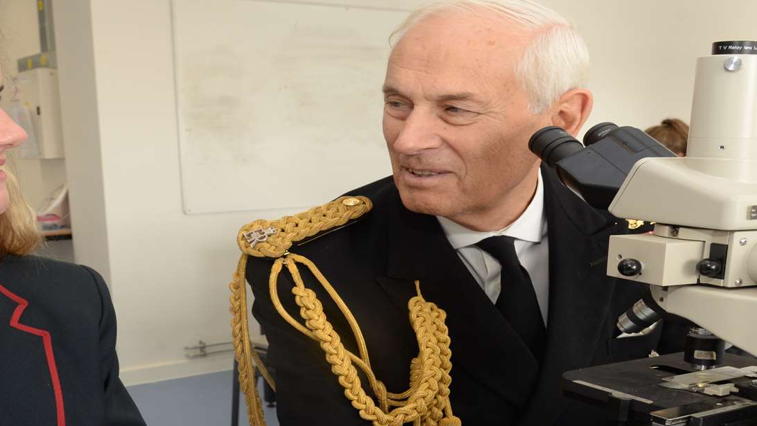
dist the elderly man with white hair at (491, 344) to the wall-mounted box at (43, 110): 3.03 metres
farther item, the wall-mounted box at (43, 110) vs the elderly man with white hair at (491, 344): The wall-mounted box
